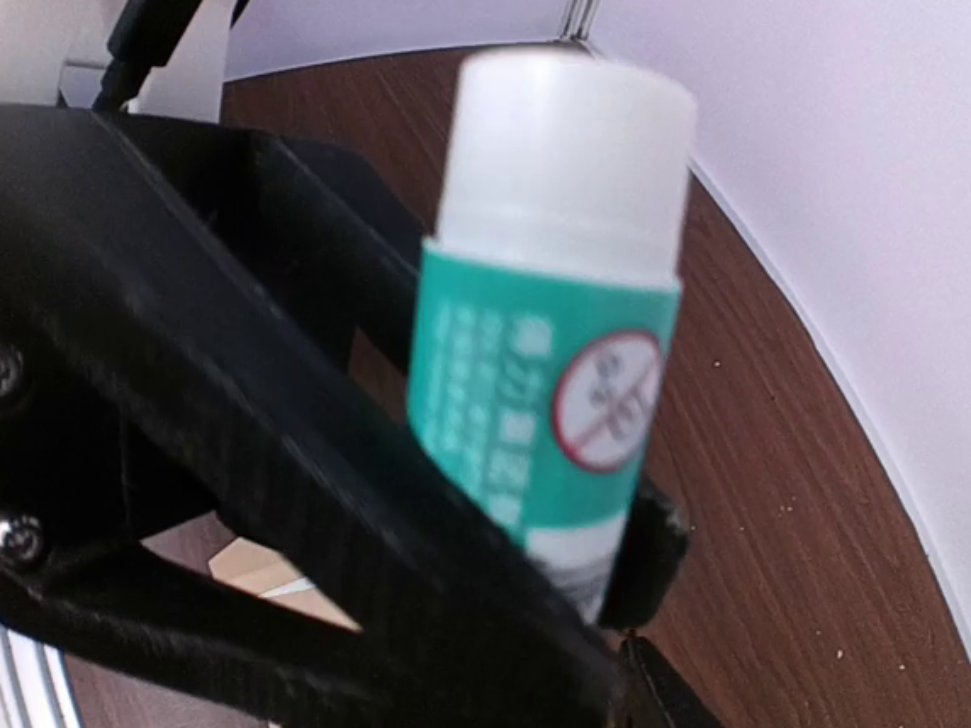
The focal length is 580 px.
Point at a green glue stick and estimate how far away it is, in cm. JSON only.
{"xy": [547, 289], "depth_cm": 3.7}
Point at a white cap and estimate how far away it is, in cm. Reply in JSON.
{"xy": [567, 177], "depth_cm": 3.6}
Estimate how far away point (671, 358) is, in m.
0.485
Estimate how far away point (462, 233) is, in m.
0.040
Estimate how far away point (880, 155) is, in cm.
43.3
